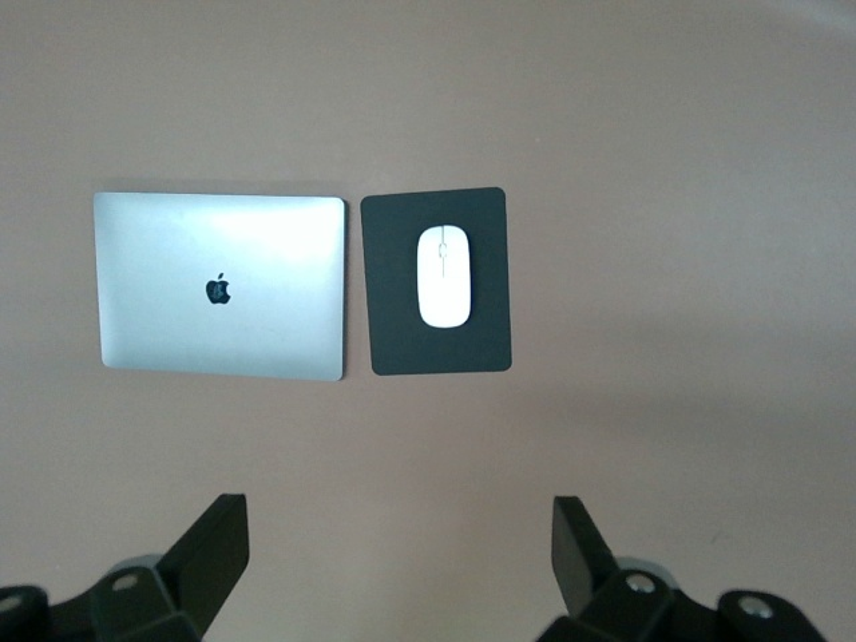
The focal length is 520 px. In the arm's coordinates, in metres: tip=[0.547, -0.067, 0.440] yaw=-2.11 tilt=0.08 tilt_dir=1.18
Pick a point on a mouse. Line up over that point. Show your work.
Mouse: at (444, 244)
Where the gripper would land: (455, 341)
Error right in the image ≈ -0.011 m
Error up in the image ≈ 0.111 m
Image right, in the arm's axes = (cos(yaw), sin(yaw)) = (cos(-2.11), sin(-2.11)) = (-0.513, -0.858)
Image up, in the arm's axes = (-sin(yaw), cos(yaw)) = (0.858, -0.513)
Move = error right · image right + error up · image up = -0.011 · (-0.513, -0.858) + 0.111 · (0.858, -0.513) = (0.101, -0.048) m
New position = tip + move = (0.547, -0.067) + (0.101, -0.048) = (0.648, -0.115) m
Distance to move = √(0.101² + (-0.048)²) = 0.112 m
Lined up before moving (within 0.02 m)? 0.112 ≥ 0.02, so no
